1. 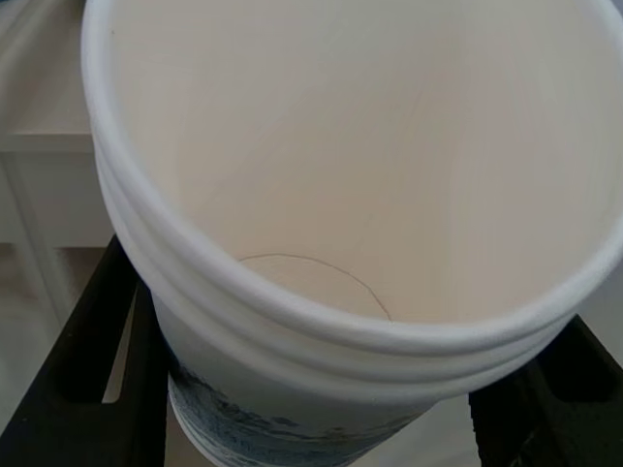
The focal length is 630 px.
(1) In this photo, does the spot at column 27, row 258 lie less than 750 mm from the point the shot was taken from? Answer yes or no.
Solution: yes
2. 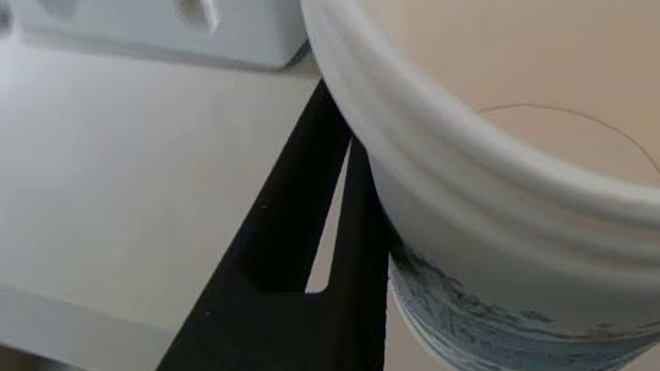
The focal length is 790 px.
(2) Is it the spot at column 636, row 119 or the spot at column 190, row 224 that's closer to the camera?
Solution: the spot at column 636, row 119
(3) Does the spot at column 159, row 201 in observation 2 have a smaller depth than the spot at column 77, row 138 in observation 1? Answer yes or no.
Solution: no
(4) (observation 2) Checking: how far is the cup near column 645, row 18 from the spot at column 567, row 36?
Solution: 15 mm
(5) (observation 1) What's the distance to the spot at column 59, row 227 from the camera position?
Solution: 431 mm
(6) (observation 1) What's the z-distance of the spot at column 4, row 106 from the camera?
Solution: 365 mm
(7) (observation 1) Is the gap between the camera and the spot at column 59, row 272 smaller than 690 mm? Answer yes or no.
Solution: yes
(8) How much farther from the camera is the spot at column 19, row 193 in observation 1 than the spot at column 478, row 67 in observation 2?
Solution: 264 mm
